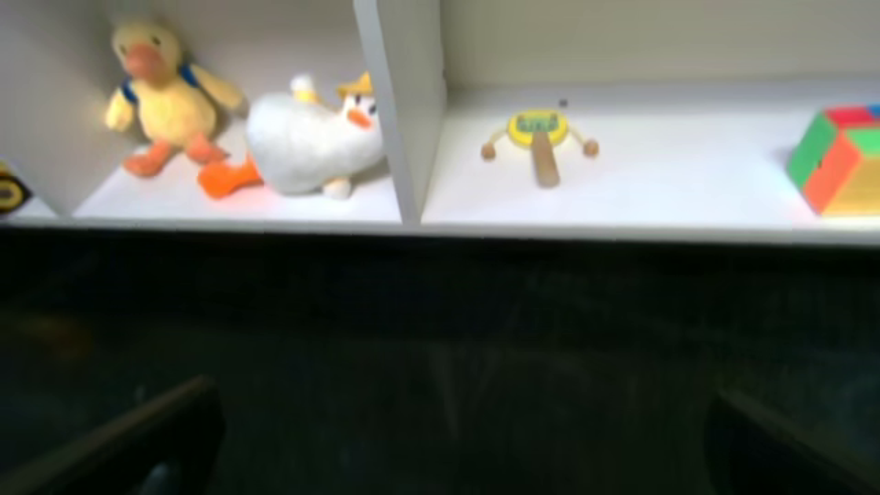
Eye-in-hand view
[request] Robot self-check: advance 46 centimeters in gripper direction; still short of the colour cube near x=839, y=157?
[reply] Nope
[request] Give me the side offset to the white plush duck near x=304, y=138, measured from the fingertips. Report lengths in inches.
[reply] left 4.0
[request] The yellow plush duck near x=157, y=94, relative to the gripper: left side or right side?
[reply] left
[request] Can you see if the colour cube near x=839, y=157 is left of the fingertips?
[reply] Nope
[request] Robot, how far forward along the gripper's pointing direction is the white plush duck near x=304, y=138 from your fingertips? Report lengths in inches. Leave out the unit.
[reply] 9.8
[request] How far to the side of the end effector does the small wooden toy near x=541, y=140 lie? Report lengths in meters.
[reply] right 0.079
